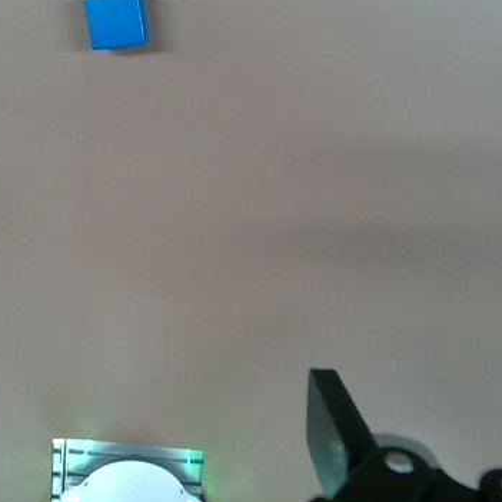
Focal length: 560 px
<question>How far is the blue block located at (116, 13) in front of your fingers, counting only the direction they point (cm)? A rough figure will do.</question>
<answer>About 35 cm along the axis.</answer>
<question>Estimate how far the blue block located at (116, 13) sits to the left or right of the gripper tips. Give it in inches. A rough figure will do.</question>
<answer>About 2 in to the left, I think.</answer>
